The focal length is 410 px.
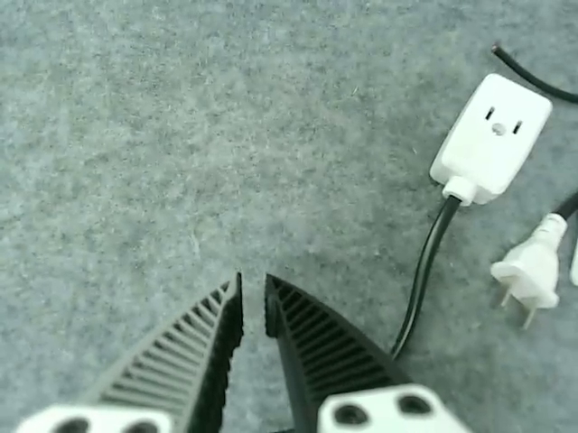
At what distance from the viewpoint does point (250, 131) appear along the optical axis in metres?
0.187

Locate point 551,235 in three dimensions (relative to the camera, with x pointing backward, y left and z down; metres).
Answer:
(-0.164, -0.106, 0.008)

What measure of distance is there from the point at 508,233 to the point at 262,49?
0.140m

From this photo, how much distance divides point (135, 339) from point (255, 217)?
6.7cm

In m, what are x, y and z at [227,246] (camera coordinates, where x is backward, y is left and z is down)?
(-0.170, 0.025, 0.012)

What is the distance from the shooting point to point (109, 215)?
0.174 metres

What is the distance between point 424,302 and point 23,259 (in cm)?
16.4

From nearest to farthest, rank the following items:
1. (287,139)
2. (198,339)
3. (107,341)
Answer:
(198,339)
(107,341)
(287,139)

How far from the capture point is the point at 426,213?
0.573 ft

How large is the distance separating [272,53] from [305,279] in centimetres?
11.1

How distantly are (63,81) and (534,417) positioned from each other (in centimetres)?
24.6

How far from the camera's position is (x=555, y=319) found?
162 mm

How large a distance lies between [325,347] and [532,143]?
127 mm

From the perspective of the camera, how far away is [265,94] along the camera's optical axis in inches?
7.57

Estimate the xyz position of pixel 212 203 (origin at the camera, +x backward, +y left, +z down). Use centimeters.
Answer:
(-17.6, 3.2, -0.6)

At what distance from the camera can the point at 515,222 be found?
0.173 metres

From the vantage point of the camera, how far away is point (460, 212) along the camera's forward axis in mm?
175

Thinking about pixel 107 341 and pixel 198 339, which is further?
pixel 107 341

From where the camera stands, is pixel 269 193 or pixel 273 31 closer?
pixel 269 193

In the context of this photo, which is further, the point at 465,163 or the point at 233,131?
the point at 233,131

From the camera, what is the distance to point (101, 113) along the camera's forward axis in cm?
18.9

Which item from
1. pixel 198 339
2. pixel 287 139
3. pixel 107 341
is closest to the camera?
pixel 198 339

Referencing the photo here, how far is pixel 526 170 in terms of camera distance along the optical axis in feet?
0.593
